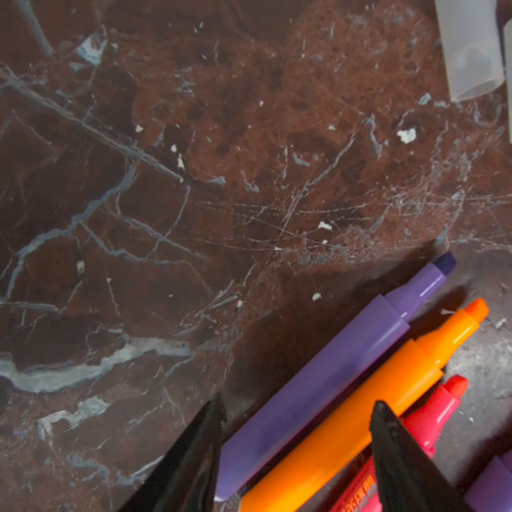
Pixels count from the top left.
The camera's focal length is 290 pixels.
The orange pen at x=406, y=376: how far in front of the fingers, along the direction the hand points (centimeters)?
About 1.0 centimeters along the axis.

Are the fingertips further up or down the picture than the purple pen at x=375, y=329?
In the picture, the fingertips appear further down.

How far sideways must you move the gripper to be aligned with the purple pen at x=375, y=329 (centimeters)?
2.8 centimeters to the right to line up with the purple pen at x=375, y=329.

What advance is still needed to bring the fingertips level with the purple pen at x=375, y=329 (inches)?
0.7 inches more.

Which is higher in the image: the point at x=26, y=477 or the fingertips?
In the image, the fingertips appear higher than the point at x=26, y=477.

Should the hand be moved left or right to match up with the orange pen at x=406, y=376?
Confirmed: right.

